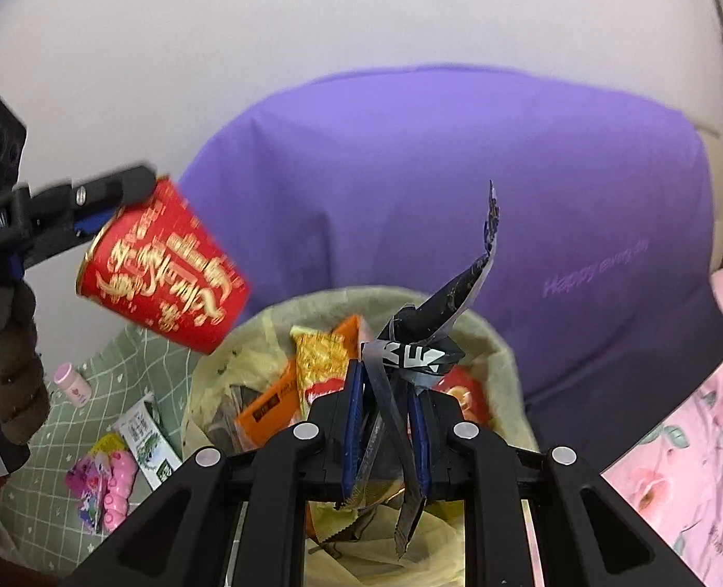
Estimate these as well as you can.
Point (x=596, y=250) — depth (mm)? Format: JSON
Answer:
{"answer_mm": 347}
How far off is point (x=469, y=111) from point (x=478, y=211) (mm)? Format: JSON
Answer:
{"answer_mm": 117}
Need depth of point (x=469, y=111) from the camera. Use mm. Format: JSON
Answer:
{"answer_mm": 292}
What's the z-distance of point (x=448, y=451) from the camera (mm)? Format: JSON
Answer:
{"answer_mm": 72}
I want to know how far point (x=596, y=250) is from point (x=565, y=423). Use mm. Format: JSON
Answer:
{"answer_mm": 260}
For point (x=565, y=423) and point (x=249, y=400), which is farther from the camera? Format: JSON
Answer:
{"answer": "point (x=565, y=423)"}
Depth of point (x=478, y=211) from the viewer (mm)? Format: JSON
Answer:
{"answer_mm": 296}
Find the distance between point (x=250, y=304) and the camera. Use mm. Format: JSON
Answer:
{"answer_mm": 354}
